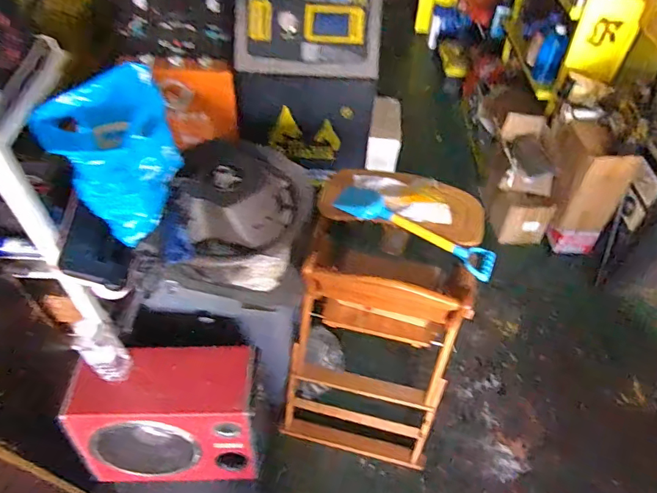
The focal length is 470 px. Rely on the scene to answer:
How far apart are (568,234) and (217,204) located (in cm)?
186.3

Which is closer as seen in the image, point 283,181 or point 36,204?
point 36,204

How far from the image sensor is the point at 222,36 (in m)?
1.87

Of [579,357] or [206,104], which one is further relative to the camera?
[579,357]

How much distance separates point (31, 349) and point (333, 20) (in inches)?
57.32

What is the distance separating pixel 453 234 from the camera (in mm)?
1336

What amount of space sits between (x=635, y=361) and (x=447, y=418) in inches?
42.58

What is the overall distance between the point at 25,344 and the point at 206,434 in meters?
0.50

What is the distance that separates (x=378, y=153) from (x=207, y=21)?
1.01m

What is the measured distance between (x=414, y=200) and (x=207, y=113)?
1038 millimetres

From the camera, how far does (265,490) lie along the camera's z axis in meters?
1.72

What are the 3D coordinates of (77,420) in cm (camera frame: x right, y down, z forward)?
(-57.9, 40.1, 106.9)

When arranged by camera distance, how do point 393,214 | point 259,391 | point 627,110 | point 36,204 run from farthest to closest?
point 627,110, point 393,214, point 259,391, point 36,204

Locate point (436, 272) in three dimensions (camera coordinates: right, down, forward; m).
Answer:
(0.326, 0.079, 1.404)

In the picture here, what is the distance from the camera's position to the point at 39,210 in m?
1.00

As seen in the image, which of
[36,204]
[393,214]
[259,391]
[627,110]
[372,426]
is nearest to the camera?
[36,204]

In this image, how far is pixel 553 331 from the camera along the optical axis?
229.9 centimetres

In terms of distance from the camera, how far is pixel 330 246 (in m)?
1.40

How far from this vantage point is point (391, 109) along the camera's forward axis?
2.44 meters

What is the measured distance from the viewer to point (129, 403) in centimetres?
115.2

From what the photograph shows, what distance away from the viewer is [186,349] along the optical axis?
120.8 cm

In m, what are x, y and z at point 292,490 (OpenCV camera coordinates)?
(-0.131, 0.899, 1.706)

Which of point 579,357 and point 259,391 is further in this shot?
point 579,357
